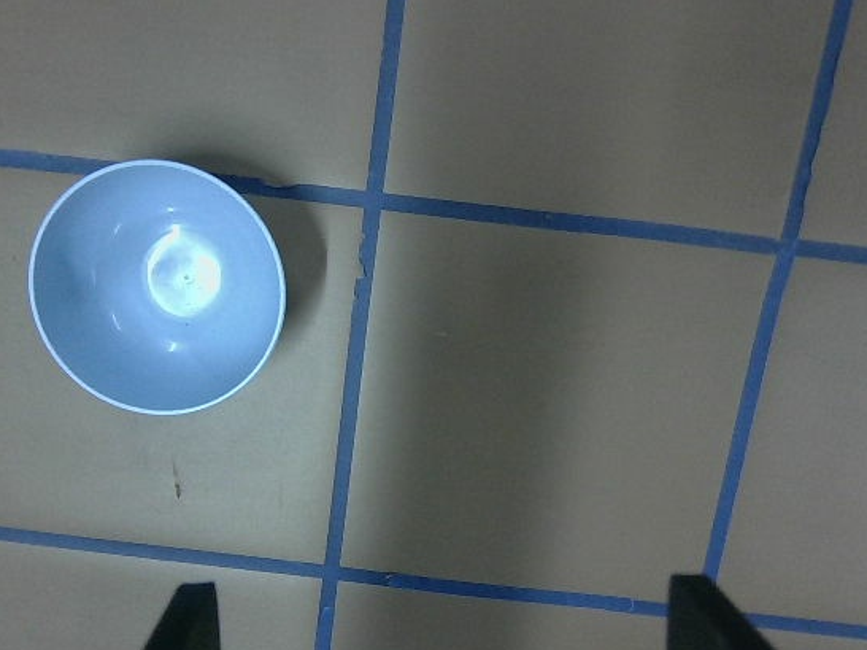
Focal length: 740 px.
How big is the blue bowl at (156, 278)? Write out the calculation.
Real span: about 13.4 cm
Edge pixels: (63, 195), (249, 380)
Apparent span = sqrt((249 - 63)^2 + (380 - 195)^2) = 262 px
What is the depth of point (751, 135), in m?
0.41
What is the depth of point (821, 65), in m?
0.41
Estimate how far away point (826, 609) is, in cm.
47.2
